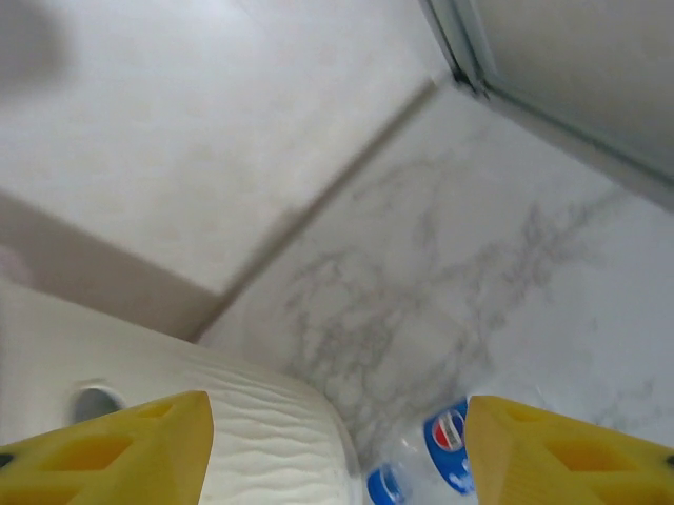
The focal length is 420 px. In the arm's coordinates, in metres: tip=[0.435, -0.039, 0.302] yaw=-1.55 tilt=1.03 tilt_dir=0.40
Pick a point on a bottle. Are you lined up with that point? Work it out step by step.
Bottle: pixel (424, 470)
Where the gripper would land if lowered vertically: (543, 457)
Gap right in the picture ≈ -0.093 m
Gap up in the picture ≈ -0.008 m
Picture right, in the arm's axes = (cos(yaw), sin(yaw)) = (cos(-1.55), sin(-1.55)) = (0.021, -1.000)
Picture up, in the arm's axes = (-sin(yaw), cos(yaw)) = (1.000, 0.021)
Move = gap right × picture right + gap up × picture up = -0.093 × (0.021, -1.000) + (-0.008) × (1.000, 0.021) = (-0.010, 0.093) m
New position = tip + move = (0.435, -0.039) + (-0.010, 0.093) = (0.425, 0.054) m
Length of the move = √((-0.010)² + 0.093²) = 0.094 m
Lined up (within 0.02 m)? 0.094 ≥ 0.02, so no
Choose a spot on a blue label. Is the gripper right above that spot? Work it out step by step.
Blue label: pixel (443, 430)
Where the gripper would land if lowered vertically: (543, 457)
Gap right in the picture ≈ -0.055 m
Gap up in the picture ≈ 0.016 m
Picture right, in the arm's axes = (cos(yaw), sin(yaw)) = (cos(-1.55), sin(-1.55)) = (0.021, -1.000)
Picture up, in the arm's axes = (-sin(yaw), cos(yaw)) = (1.000, 0.021)
Move = gap right × picture right + gap up × picture up = -0.055 × (0.021, -1.000) + 0.016 × (1.000, 0.021) = (0.015, 0.055) m
New position = tip + move = (0.435, -0.039) + (0.015, 0.055) = (0.450, 0.016) m
Length of the move = √(0.015² + 0.055²) = 0.057 m
Lined up (within 0.02 m)? 0.057 ≥ 0.02, so no
